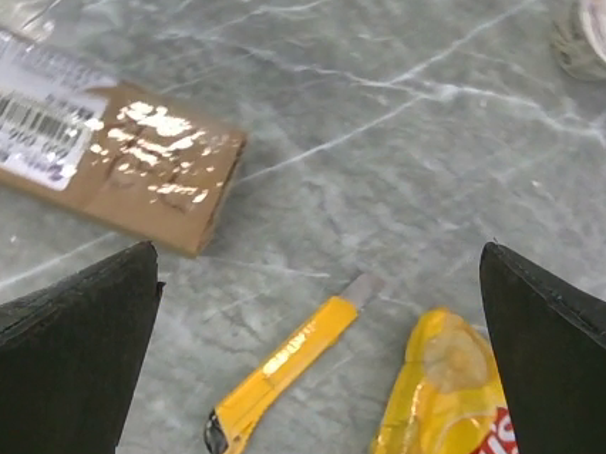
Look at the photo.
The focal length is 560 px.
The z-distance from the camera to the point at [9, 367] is 8.7 centimetres.
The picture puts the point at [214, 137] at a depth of 30.8 centimetres.
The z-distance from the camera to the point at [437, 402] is 37.0 centimetres.
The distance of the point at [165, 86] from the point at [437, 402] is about 27.6 centimetres.
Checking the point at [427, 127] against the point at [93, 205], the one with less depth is the point at [93, 205].
